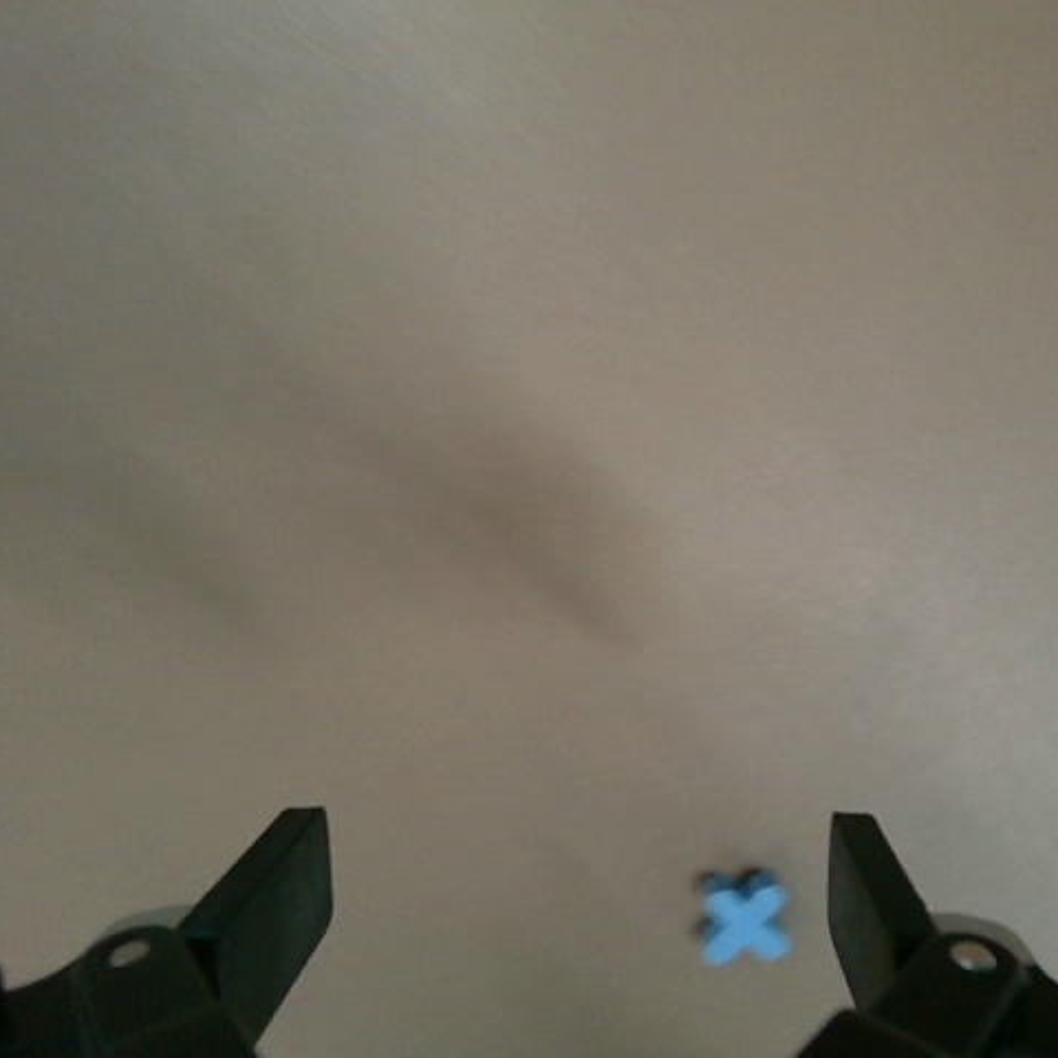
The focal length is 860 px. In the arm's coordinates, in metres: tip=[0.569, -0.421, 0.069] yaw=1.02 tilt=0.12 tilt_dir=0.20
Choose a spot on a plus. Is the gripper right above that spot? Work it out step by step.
Plus: pixel (748, 918)
Going straight down, the gripper lands at: (574, 717)
Offset right in the image ≈ 0.048 m
Offset up in the image ≈ -0.061 m
Image right, in the arm's axes = (cos(yaw), sin(yaw)) = (cos(1.02), sin(1.02)) = (0.523, 0.852)
Image up, in the arm's axes = (-sin(yaw), cos(yaw)) = (-0.852, 0.523)
Move = offset right × image right + offset up × image up = 0.048 × (0.523, 0.852) + (-0.061) × (-0.852, 0.523) = (0.077, 0.009) m
New position = tip + move = (0.569, -0.421) + (0.077, 0.009) = (0.646, -0.412) m
Distance to move = √(0.077² + 0.009²) = 0.078 m
Lined up (within 0.02 m)? 0.078 ≥ 0.02, so no
